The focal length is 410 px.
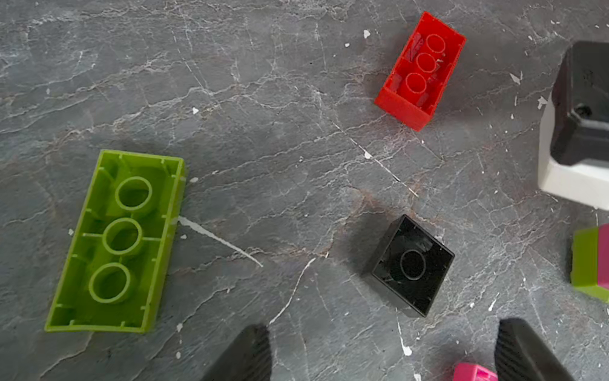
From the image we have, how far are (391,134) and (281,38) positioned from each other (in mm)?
85

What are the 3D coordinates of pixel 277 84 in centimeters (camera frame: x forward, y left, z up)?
(23.2, 1.4, 5.7)

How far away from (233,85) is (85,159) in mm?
74

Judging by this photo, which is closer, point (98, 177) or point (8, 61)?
point (98, 177)

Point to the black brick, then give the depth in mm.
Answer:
(410, 264), 196 mm

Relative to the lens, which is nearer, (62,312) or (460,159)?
(62,312)

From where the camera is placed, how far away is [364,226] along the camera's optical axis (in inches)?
8.57

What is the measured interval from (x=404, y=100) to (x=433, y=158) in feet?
0.134

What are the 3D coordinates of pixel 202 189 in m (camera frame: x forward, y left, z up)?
(0.213, 0.047, 0.003)

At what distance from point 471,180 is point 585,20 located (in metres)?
0.187

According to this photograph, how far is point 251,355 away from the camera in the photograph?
101 mm

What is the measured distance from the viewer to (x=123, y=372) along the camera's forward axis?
0.631 feet

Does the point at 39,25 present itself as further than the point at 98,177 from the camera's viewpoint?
Yes

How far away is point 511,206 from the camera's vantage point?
23.1cm

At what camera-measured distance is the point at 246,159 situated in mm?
219

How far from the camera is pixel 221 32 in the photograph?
236 mm

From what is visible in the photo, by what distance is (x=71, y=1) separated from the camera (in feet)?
0.751

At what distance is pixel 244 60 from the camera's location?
0.233 meters
